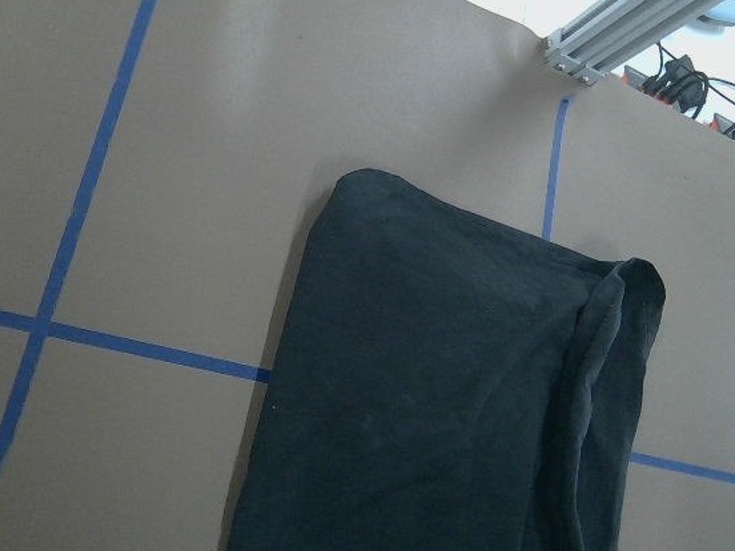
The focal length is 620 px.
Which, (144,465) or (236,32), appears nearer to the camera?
(144,465)

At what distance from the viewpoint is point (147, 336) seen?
43.8 cm

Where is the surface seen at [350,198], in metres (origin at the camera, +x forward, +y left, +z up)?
(0.504, 0.013, 0.062)

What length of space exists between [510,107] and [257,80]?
255mm

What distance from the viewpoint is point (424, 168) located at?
560 mm

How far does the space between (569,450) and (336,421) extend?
0.220m

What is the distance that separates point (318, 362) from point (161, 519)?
0.153 meters

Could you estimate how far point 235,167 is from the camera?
486mm

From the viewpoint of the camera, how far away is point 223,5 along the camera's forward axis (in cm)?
50.6

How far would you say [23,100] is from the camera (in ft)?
1.419

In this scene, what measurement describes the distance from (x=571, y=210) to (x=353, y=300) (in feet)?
0.879

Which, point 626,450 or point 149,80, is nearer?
point 149,80

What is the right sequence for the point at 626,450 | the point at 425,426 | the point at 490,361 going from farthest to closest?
the point at 626,450, the point at 490,361, the point at 425,426

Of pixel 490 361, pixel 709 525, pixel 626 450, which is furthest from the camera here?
pixel 709 525

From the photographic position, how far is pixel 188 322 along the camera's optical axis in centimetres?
45.1

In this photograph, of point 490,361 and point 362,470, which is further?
point 490,361

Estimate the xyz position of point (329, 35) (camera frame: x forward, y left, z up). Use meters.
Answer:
(0.543, 0.033, 0.209)

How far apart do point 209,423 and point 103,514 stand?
8.8 cm

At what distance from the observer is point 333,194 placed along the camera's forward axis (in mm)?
500

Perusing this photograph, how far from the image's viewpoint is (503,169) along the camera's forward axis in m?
0.598

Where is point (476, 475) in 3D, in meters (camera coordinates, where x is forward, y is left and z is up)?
(0.516, -0.091, -0.168)

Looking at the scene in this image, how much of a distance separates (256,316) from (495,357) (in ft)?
0.698

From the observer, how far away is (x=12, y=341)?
1.324ft
